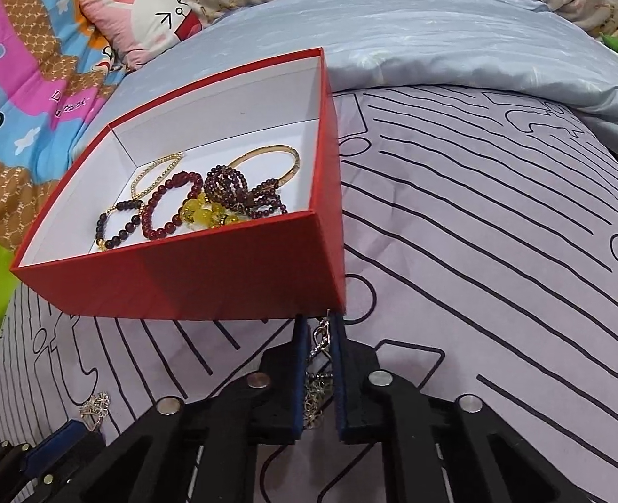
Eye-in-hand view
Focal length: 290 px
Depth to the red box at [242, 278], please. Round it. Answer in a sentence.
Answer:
Measured from the camera, the red box at [242, 278] is 10 cm away.
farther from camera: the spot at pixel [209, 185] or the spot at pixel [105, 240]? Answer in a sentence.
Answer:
Comparing the spot at pixel [105, 240] and the spot at pixel [209, 185], the more distant object is the spot at pixel [105, 240].
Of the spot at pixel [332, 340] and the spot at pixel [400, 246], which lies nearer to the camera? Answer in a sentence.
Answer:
Weighing the spot at pixel [332, 340] against the spot at pixel [400, 246] for camera distance, the nearer is the spot at pixel [332, 340].
